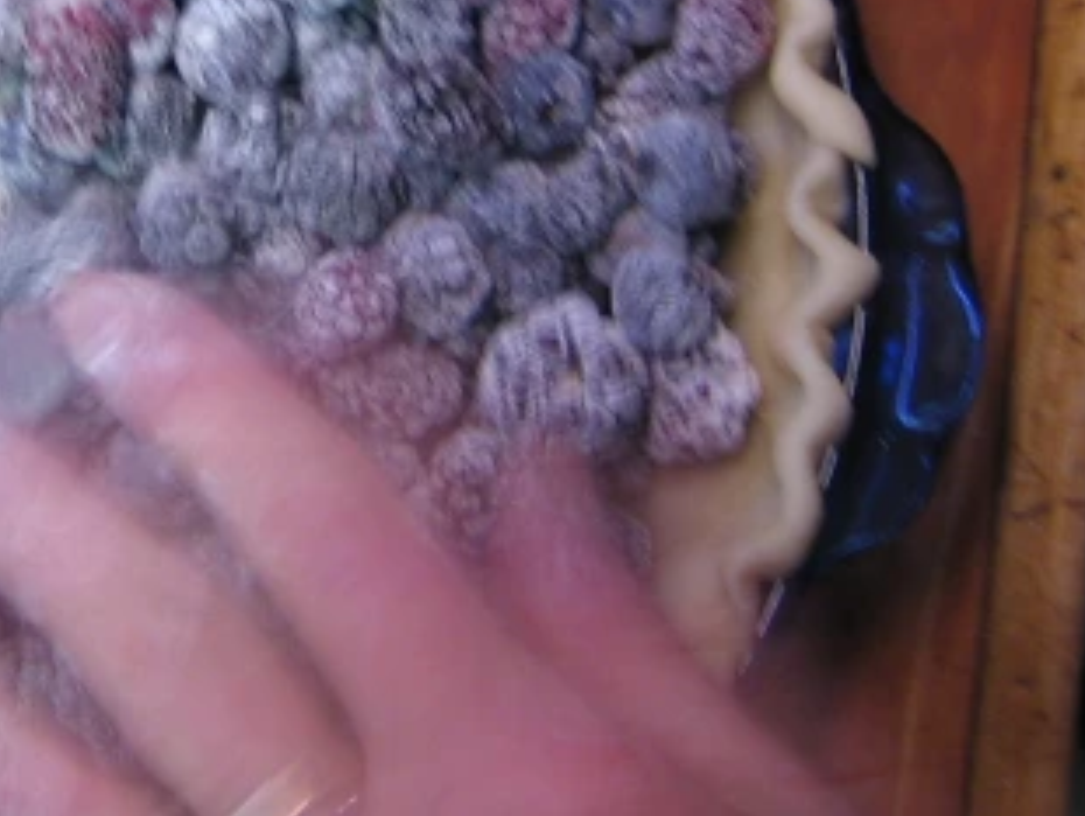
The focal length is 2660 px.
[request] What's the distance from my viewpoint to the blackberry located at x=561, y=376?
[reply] 32.9 cm
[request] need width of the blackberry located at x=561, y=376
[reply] 2.1 cm
